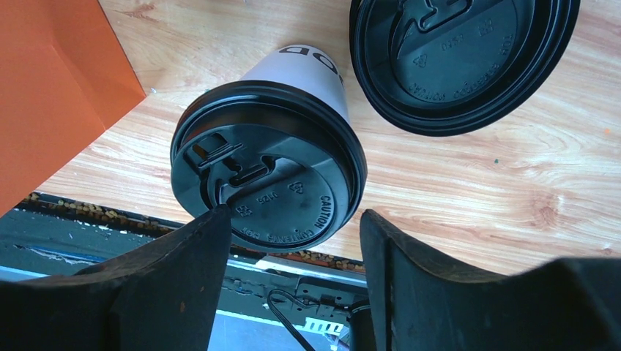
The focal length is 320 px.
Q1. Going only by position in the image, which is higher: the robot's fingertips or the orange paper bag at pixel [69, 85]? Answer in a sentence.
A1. In the image, the orange paper bag at pixel [69, 85] appears higher than the robot's fingertips.

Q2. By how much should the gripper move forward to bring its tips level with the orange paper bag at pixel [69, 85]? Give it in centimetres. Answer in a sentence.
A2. Moving straight along its axis, the tool tip reaches the level of the orange paper bag at pixel [69, 85] after 7.4 centimetres.

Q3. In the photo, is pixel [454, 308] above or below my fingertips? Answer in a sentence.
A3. Pixel [454, 308] appears below the fingertips in the photo.

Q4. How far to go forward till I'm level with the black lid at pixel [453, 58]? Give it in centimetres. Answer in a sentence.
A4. Along where the gripper points, the separation between its tips and the black lid at pixel [453, 58] is 5.7 centimetres.

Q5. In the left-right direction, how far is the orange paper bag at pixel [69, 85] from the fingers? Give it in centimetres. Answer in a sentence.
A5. Measured sideways from the fingers, the position of the orange paper bag at pixel [69, 85] is 13.4 centimetres to the left.

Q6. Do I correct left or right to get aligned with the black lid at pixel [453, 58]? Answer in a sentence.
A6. The side of the gripper that the black lid at pixel [453, 58] is on is the right.

